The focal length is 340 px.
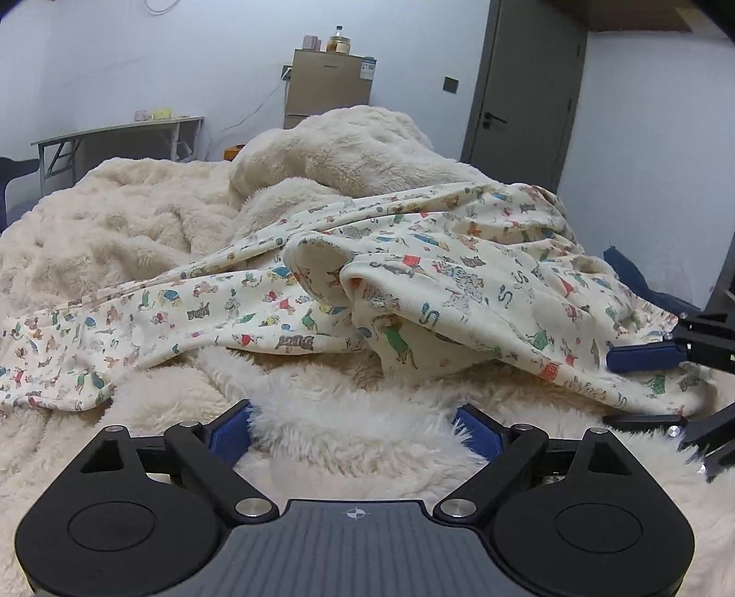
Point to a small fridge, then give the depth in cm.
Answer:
(329, 87), 115.4 cm

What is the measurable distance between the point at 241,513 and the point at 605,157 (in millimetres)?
2345

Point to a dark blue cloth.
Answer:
(643, 285)

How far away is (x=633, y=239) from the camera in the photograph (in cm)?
143.1

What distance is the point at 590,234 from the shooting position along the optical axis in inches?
67.63

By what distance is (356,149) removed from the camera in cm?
42.9

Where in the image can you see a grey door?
[524,92]

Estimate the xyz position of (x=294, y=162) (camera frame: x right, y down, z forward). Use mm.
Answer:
(-99, -242, 456)

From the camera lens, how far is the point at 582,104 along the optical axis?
1570 millimetres

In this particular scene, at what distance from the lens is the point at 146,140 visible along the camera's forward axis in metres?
1.26

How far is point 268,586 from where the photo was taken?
0.04 meters

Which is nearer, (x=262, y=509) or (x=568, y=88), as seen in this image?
(x=262, y=509)

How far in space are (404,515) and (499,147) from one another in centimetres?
218.4

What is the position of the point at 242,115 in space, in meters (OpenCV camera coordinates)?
(-0.613, -1.089, 1.453)

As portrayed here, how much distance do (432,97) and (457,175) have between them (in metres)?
1.61

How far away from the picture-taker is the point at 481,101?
159.0 centimetres

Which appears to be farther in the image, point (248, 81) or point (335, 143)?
point (248, 81)

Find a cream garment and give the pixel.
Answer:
(414, 285)

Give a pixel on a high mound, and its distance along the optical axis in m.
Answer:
[345, 147], 0.425 m

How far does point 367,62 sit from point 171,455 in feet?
5.04

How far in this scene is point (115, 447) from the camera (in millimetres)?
75

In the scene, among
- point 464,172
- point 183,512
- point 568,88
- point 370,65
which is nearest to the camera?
point 183,512

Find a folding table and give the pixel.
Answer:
(120, 126)
